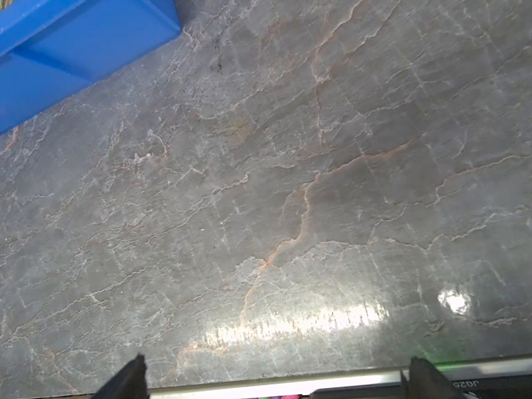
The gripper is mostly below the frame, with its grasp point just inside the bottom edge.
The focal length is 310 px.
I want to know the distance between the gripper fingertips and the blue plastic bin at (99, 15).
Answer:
roughly 0.237 m
